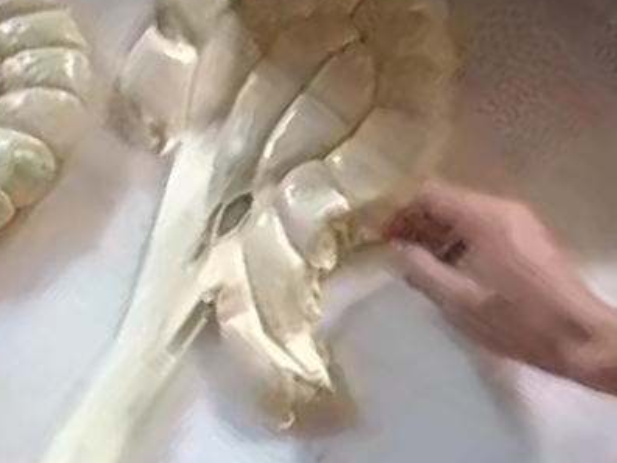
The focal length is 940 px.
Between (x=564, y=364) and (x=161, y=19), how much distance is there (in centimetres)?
32.2

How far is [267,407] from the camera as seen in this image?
20.00 inches

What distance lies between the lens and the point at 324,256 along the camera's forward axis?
1.746ft

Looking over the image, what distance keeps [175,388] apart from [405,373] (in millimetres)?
127

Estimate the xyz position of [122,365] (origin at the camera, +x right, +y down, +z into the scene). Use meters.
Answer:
(-0.103, 0.074, 0.503)

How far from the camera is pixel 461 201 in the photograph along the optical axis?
1.562ft

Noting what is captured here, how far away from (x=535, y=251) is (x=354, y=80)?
6.46 inches

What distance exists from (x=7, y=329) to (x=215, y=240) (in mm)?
130

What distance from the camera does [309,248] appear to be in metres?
0.532

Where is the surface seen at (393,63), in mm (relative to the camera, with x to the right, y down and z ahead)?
(48, -100, 575)

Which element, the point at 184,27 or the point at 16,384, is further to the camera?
the point at 184,27

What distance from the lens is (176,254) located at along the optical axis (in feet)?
1.755

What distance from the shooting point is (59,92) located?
55.0 cm

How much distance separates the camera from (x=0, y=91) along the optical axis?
0.548 m

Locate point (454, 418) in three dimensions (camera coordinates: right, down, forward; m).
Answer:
(0.077, 0.102, 0.516)

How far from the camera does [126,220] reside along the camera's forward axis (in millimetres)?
547

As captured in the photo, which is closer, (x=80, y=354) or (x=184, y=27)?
(x=80, y=354)

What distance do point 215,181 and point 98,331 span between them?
111 millimetres

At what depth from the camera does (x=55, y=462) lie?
46.6 centimetres

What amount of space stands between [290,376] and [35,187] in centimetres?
18.3
